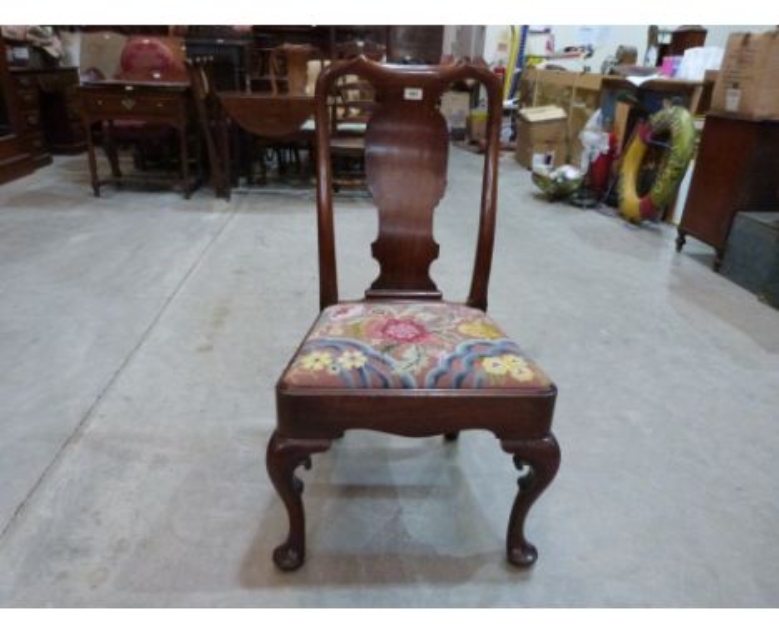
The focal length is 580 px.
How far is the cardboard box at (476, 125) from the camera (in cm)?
669.9
